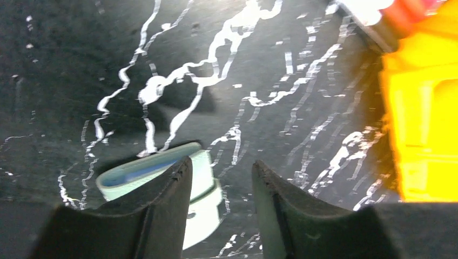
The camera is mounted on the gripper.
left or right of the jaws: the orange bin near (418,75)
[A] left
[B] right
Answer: B
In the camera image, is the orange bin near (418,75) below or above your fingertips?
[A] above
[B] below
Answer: A
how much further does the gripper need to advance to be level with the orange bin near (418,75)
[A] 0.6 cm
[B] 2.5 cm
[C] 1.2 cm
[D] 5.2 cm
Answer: D
